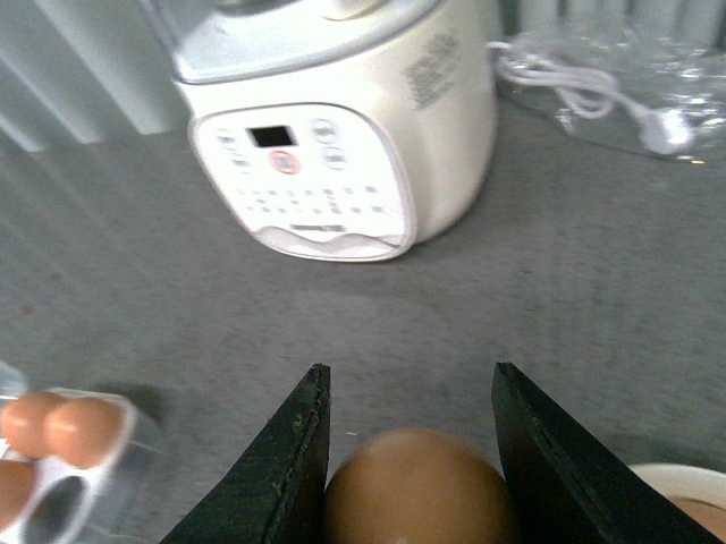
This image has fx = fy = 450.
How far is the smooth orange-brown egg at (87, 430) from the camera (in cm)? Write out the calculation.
Physical size: about 4.4 cm
Edge pixels: (50, 412), (114, 444)
Size in pixels = sqrt((114 - 50)^2 + (444 - 412)^2) = 72 px
Depth = focal length * physical size / size in pixels = 450 * 4.4 / 72 = 27.5 cm
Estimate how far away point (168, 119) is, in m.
0.66
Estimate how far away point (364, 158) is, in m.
0.26
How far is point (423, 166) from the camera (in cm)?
27.8
